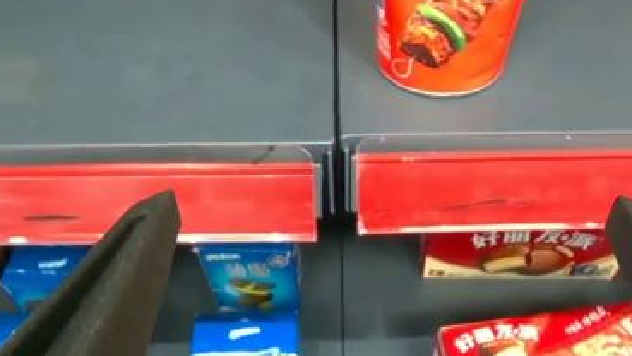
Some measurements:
1. What's farther from the viewpoint: the red can at (x=454, y=7) or the point at (x=571, y=344)?
the point at (x=571, y=344)
2. Please compute the straight-line distance between the red can at (x=454, y=7) and the point at (x=497, y=257). Answer in metres.
about 0.417 meters
3. Which one is more in the foreground, the point at (x=441, y=132) or the point at (x=329, y=290)?
the point at (x=441, y=132)
4. Guess how far the point at (x=334, y=65) is from the lens. Answer in metres.
about 0.316 meters
5. What's the spatial distance between the point at (x=329, y=290) and the point at (x=571, y=344) in metres?
about 0.285 meters
